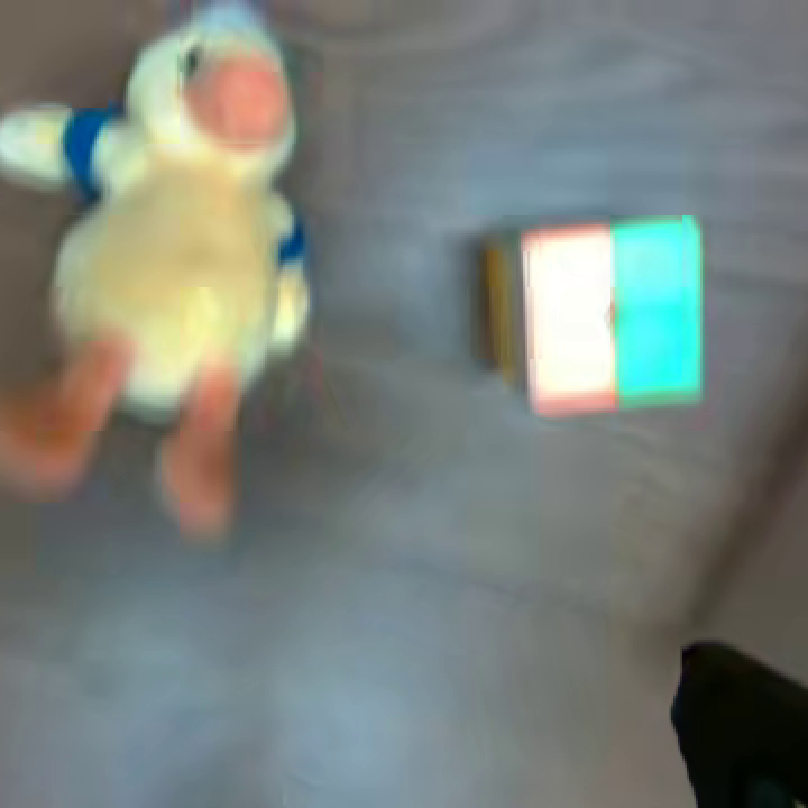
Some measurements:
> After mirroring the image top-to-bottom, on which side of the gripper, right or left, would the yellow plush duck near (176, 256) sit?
left
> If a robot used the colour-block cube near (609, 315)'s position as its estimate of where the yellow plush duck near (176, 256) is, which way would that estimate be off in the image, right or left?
right
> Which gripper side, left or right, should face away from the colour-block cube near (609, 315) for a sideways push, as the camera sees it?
left
